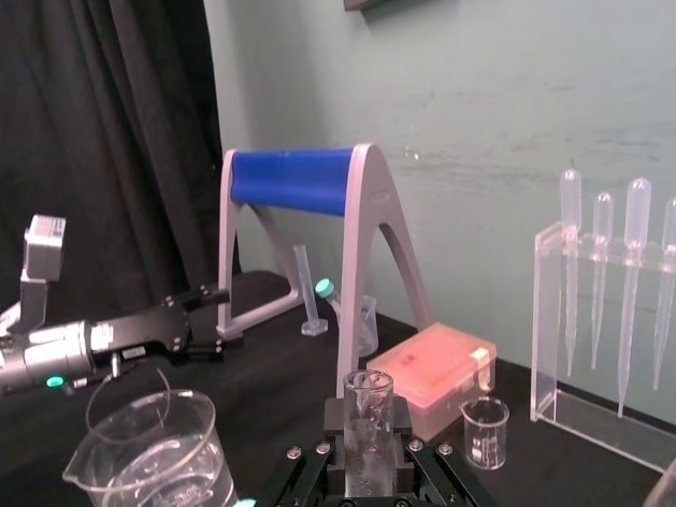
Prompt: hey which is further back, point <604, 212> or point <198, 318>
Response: point <198, 318>

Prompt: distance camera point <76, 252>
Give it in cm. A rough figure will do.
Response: 115

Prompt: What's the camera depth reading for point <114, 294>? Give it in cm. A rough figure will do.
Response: 118

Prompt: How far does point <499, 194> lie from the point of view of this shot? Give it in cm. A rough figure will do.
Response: 73

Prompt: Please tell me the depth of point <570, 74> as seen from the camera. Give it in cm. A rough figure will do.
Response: 59

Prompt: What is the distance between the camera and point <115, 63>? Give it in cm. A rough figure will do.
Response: 93

